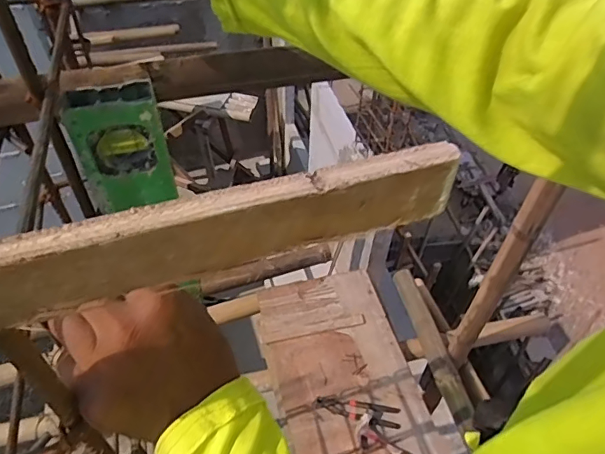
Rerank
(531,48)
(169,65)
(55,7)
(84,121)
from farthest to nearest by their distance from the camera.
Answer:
1. (169,65)
2. (55,7)
3. (84,121)
4. (531,48)

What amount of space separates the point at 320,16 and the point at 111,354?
23.0 cm

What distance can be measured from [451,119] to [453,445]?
1.265m

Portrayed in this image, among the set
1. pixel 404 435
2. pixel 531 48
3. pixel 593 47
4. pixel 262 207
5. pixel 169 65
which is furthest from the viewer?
pixel 404 435

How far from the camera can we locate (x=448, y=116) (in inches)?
11.43

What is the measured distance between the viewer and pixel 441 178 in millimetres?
201

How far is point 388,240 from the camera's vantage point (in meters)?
2.417

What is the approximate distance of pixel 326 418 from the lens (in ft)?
4.379

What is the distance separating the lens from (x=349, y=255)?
9.538 ft

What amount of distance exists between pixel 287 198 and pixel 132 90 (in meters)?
0.196

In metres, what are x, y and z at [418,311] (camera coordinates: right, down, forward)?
(0.385, 0.281, 1.597)

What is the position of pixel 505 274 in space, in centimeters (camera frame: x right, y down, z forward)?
(50.2, 11.7, 119.3)

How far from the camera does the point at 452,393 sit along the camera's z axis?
4.695 feet

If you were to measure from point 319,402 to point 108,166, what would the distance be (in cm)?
118.1

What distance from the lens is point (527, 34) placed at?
0.263 m

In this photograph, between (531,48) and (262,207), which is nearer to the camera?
(262,207)

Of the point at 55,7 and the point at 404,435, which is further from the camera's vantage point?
the point at 404,435

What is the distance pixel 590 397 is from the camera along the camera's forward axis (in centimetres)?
27.6

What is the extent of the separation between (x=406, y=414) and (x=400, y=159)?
1.323 meters

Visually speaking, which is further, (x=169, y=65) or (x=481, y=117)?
(x=169, y=65)

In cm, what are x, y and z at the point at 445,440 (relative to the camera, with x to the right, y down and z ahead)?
(39.0, 58.7, 132.4)

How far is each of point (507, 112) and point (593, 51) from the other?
0.199ft

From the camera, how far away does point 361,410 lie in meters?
1.359
